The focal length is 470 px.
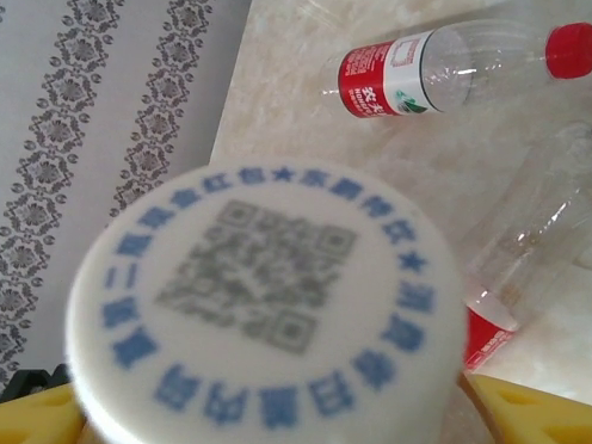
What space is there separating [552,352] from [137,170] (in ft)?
1.97

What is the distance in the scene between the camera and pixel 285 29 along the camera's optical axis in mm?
627

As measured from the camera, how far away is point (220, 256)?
0.06 meters

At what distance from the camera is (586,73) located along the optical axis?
28.7 centimetres

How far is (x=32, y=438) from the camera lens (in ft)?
0.21

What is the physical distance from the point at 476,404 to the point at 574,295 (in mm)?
247

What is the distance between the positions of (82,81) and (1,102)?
0.353 ft

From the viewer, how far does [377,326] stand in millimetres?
57

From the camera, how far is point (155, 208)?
2.75 inches

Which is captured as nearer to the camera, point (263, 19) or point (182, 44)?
point (263, 19)

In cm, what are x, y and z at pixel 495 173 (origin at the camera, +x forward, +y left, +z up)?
(34.5, -14.6, 3.5)

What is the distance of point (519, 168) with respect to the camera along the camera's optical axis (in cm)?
33.2

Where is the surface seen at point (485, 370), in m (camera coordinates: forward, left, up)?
(0.317, -0.127, -0.100)

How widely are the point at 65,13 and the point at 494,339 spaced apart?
0.66 metres

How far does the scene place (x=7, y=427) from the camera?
0.07 m

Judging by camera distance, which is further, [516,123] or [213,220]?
[516,123]
